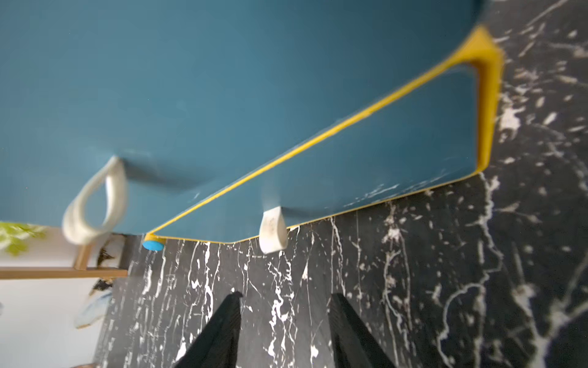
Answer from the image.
Query: What depth does the camera see the spot at (435, 211) at?
1: 6 inches 2: 4 inches
Result: 2: 4 inches
Query: Tell me the distance from the viewpoint to the spot at (231, 180). No need to be exact.
Result: 3 inches
Query: From where this photo was taken, how far away is the spot at (227, 151)?
1: 2 inches 2: 4 inches
Result: 1: 2 inches
Query: In this picture, how far from the camera is the spot at (420, 250)?
1: 2 inches 2: 4 inches
Result: 2: 4 inches
Query: What margin of depth does the spot at (111, 256) have over the spot at (319, 356)?
1: 11 inches 2: 16 inches 3: 25 inches 4: 39 inches
Result: 2: 16 inches
